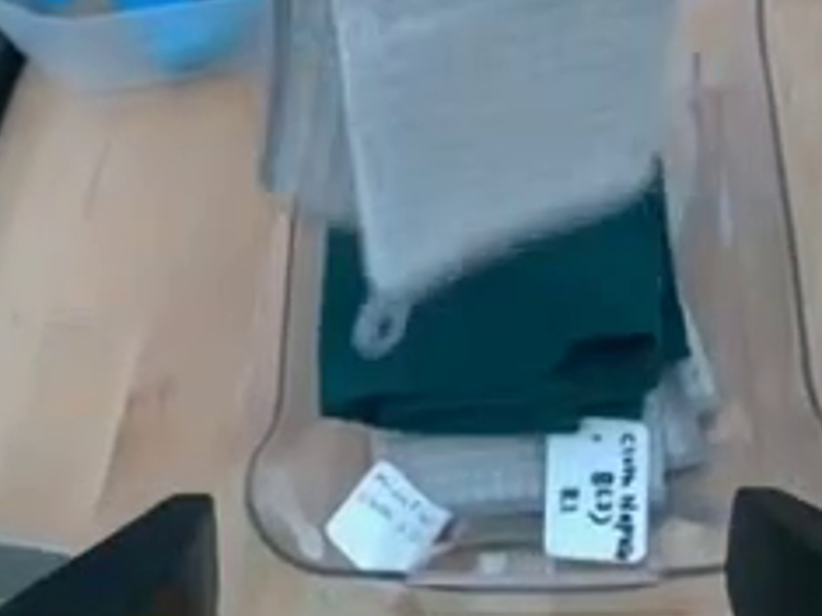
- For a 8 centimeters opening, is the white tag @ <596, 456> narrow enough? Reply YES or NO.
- YES
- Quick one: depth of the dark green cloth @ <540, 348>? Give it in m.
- 0.388 meters
